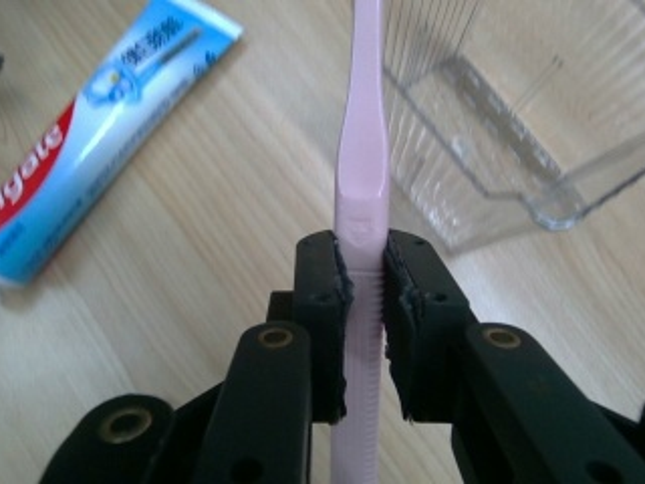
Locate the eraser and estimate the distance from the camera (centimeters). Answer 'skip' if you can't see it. skip
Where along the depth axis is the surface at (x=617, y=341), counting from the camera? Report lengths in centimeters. 23 centimeters
